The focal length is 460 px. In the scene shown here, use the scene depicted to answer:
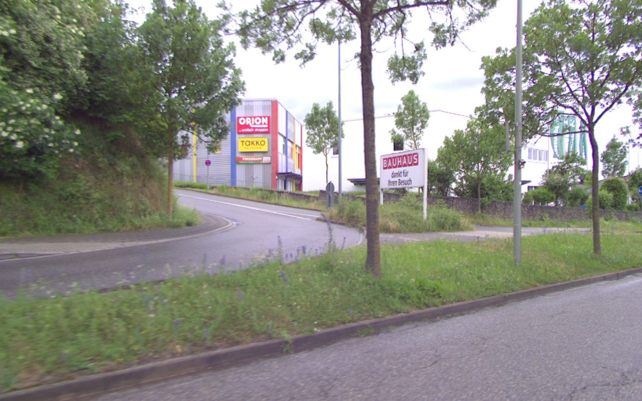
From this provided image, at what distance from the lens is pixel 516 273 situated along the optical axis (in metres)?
9.49

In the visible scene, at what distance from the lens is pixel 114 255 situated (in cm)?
941

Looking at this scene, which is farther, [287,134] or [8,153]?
[287,134]

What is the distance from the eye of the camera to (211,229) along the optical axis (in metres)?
15.4

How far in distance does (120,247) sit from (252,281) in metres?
5.63

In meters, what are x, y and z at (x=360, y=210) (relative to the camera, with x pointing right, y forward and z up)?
(1.59, 18.49, -0.39)

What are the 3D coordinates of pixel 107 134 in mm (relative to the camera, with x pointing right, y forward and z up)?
(-7097, 15442, 2119)

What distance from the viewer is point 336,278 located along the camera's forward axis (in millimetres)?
7391

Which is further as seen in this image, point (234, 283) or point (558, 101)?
point (558, 101)

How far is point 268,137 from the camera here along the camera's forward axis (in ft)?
171

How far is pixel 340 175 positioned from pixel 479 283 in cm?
3646

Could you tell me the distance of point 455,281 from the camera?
8.34 meters

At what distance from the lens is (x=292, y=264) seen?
7.63m

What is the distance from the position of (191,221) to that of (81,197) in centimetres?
387

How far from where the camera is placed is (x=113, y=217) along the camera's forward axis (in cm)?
1429

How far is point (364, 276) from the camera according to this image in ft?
24.5

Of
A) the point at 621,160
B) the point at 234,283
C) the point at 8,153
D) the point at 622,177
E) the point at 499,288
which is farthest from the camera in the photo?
the point at 621,160

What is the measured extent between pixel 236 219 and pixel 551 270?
527 inches

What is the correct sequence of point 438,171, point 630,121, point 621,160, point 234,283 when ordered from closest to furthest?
point 234,283, point 630,121, point 438,171, point 621,160

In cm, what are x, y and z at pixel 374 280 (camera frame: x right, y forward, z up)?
(86, 749, -125)

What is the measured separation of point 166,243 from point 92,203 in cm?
428

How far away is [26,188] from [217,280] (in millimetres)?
9787

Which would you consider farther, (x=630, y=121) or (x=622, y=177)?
(x=622, y=177)
